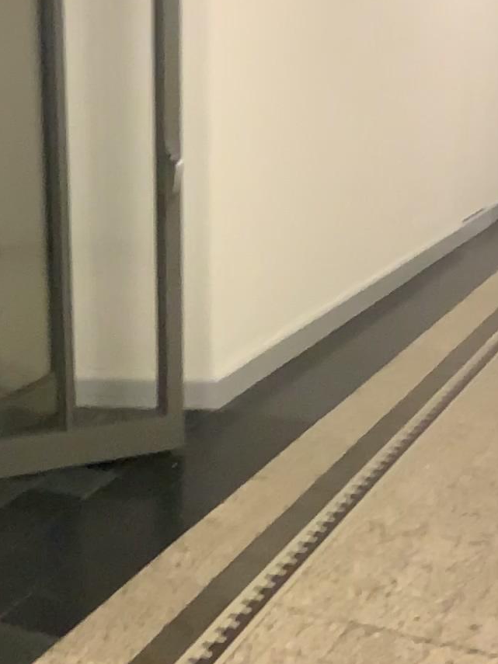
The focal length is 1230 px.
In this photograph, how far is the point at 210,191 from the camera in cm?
454

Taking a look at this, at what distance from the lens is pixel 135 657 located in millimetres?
2885

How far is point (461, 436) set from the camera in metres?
4.42

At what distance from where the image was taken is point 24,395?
4.35m

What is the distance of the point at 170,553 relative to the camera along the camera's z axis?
345cm

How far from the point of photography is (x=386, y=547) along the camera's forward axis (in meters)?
3.53

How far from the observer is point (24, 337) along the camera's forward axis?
4676 mm

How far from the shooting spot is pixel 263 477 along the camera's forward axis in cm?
399
